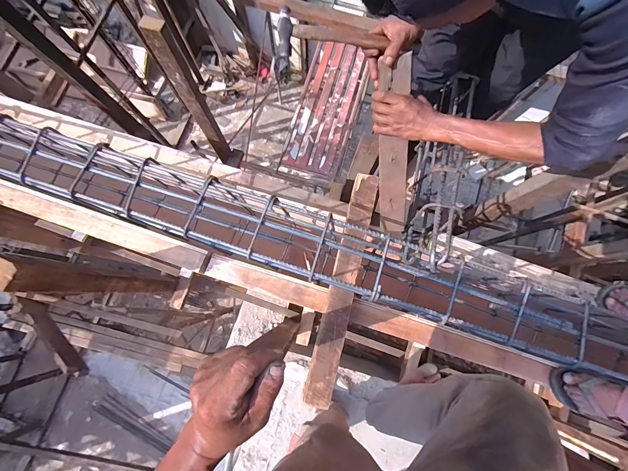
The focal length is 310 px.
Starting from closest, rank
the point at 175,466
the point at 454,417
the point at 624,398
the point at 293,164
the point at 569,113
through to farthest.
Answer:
the point at 175,466 → the point at 569,113 → the point at 454,417 → the point at 624,398 → the point at 293,164

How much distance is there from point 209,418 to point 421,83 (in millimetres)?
968

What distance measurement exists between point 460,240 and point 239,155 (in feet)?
3.256

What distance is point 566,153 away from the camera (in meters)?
0.493

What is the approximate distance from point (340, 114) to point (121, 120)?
1.678 m

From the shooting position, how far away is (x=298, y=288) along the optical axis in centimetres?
87.5

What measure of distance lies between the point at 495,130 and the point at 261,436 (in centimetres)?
124.4

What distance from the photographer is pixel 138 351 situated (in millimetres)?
2375

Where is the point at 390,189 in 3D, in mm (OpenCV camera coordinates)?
(191, -115, 767)

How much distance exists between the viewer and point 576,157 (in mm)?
489

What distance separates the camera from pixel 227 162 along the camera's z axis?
4.538 ft

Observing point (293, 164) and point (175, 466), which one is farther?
point (293, 164)

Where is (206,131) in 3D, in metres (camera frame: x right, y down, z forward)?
(-0.410, -0.396, 1.166)

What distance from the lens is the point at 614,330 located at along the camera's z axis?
0.864 meters

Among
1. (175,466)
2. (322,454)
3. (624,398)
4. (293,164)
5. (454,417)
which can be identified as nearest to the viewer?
(175,466)

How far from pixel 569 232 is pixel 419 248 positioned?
1.128 m

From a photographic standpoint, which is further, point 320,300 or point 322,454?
point 320,300

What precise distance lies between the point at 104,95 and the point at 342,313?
4.133 ft

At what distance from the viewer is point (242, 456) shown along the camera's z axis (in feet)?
3.767

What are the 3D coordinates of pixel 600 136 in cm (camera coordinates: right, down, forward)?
(42.2, -14.7, 45.0)

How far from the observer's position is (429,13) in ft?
1.023

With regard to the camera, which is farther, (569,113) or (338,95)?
(338,95)

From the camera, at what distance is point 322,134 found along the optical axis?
251.0 centimetres
